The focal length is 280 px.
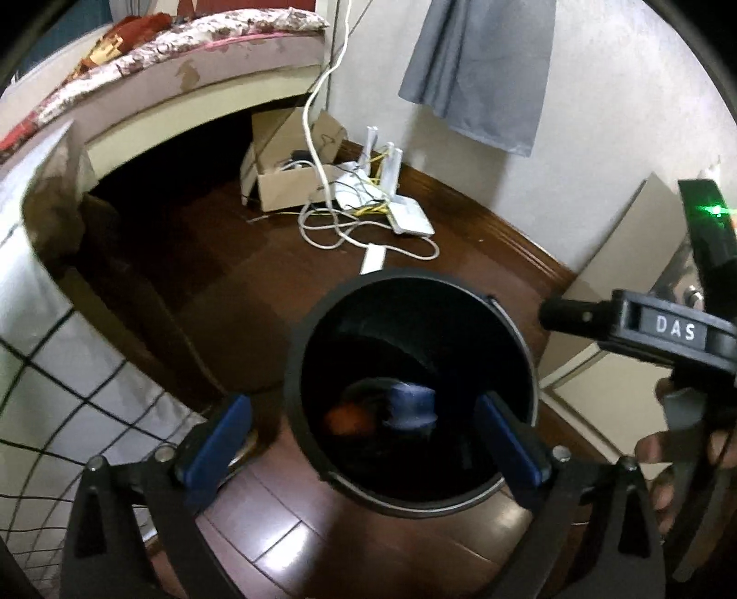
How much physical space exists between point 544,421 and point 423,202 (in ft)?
2.221

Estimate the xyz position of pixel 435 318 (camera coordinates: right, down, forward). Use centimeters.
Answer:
(9.8, 0.6, 35.9)

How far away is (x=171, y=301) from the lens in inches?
20.52

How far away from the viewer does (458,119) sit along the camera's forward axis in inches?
16.68

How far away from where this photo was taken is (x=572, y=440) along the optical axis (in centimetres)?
43.5

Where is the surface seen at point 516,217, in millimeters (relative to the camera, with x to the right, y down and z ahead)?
(423, -261, 650)

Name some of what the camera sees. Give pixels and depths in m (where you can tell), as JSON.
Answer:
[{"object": "checked cloth", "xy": [69, 369]}, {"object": "black round trash bin", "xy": [295, 369], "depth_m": 0.233}, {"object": "bed", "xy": [194, 60]}, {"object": "cardboard box", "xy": [286, 180], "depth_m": 0.641}]

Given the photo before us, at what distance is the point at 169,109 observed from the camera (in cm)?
39.4

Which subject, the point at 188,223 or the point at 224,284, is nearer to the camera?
the point at 224,284

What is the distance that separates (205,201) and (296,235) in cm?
35.4

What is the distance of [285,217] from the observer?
698 millimetres

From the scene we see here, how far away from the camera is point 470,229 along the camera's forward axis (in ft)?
2.423

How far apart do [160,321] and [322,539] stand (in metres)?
0.441

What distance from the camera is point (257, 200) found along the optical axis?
72.0 cm

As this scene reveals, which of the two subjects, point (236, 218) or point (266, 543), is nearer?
point (266, 543)

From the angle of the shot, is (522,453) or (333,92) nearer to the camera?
(522,453)

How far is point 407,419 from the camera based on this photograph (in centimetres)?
41.0

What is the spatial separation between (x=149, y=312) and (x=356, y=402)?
39.6cm
